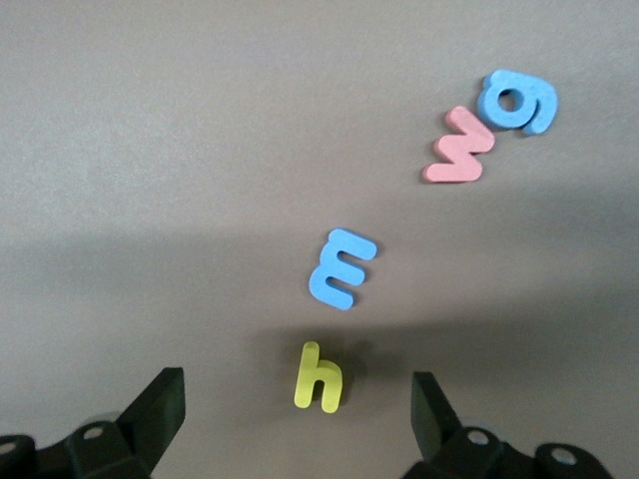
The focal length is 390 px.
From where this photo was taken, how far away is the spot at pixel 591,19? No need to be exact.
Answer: 172mm
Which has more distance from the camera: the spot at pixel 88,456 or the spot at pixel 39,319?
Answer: the spot at pixel 39,319
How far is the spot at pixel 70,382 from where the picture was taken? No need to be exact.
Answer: 209mm
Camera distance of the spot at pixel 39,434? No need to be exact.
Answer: 215mm
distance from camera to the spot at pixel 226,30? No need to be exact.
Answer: 179mm
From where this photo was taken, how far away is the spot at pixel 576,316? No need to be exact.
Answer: 193mm
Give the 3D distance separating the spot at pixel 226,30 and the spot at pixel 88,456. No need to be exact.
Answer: 174mm
